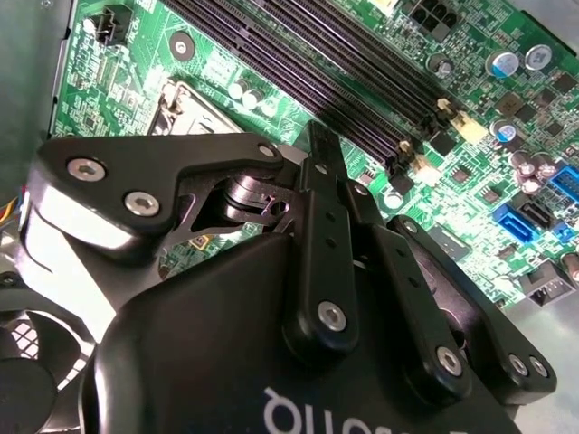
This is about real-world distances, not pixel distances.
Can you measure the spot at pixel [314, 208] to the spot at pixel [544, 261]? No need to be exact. 5 in
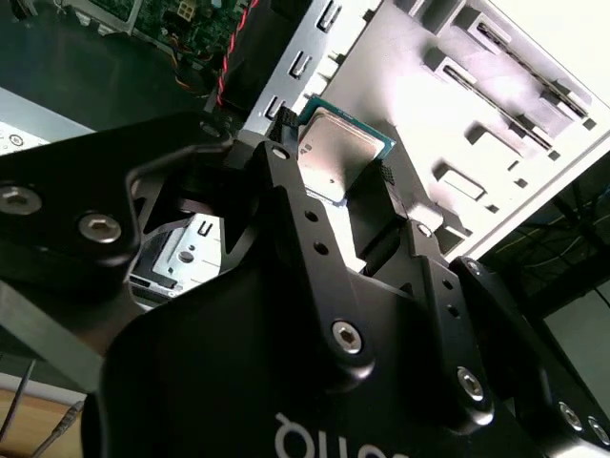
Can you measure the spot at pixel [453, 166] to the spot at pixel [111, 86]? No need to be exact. 12 in
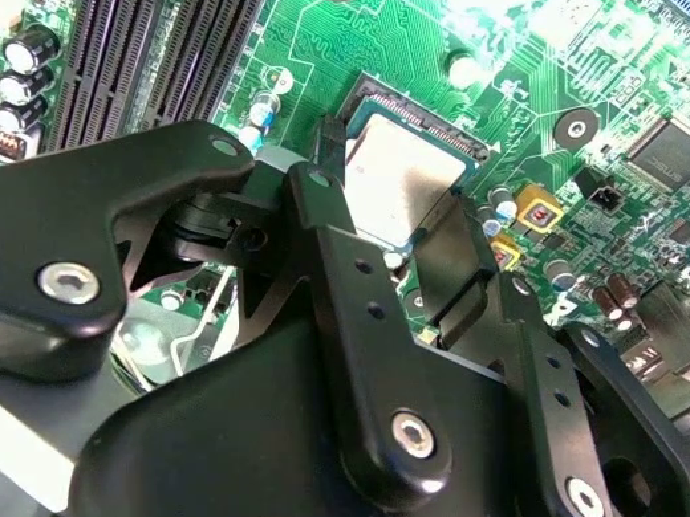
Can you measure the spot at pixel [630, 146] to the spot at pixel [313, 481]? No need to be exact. 5 in
